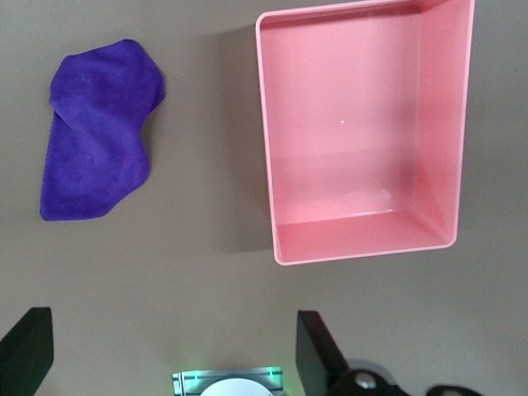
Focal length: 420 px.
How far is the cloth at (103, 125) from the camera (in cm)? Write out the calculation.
Real span: about 25.7 cm
Edges: (96, 217), (111, 43)
Apparent span = sqrt((111 - 96)^2 + (217 - 43)^2) = 175 px
Distance from the camera = focal length * real span / apparent span = 420 * 25.7 / 175 = 61.7 cm
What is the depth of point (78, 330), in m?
0.707
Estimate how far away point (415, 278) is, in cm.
67.0
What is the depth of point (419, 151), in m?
0.592
